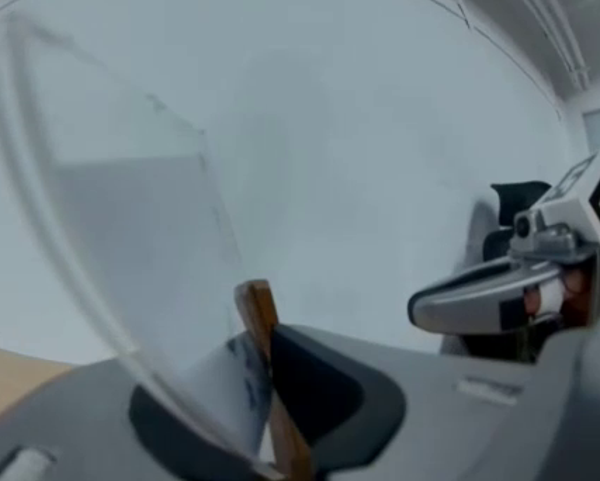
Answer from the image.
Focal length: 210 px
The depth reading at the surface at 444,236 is 69.1 cm.
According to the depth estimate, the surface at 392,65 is 58.3 cm from the camera.
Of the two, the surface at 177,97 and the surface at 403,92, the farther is the surface at 403,92.
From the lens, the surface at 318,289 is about 54.0 cm away.
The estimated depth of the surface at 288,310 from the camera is 51.7 cm.
